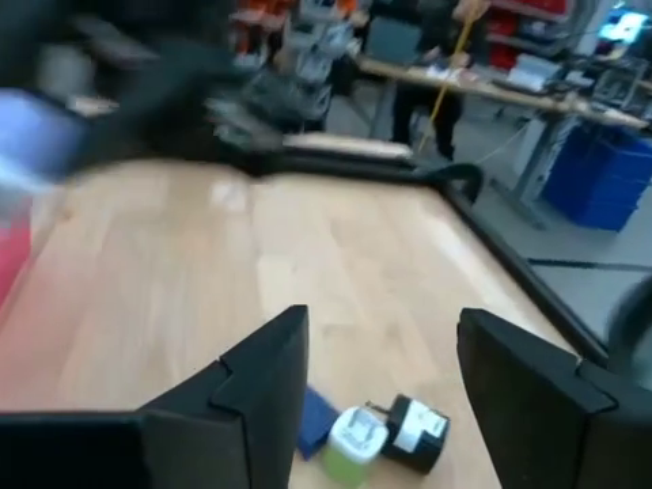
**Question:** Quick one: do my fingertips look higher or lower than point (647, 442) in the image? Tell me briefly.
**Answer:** In the image, the fingertips appear higher than point (647, 442).

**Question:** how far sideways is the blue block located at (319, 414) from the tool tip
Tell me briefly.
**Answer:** Probably 0.023m left.

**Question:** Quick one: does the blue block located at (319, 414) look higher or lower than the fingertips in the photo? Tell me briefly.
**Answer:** In the photo, the blue block located at (319, 414) appears lower than the fingertips.

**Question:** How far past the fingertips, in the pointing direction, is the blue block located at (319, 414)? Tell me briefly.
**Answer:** About 0.131m, forward only.

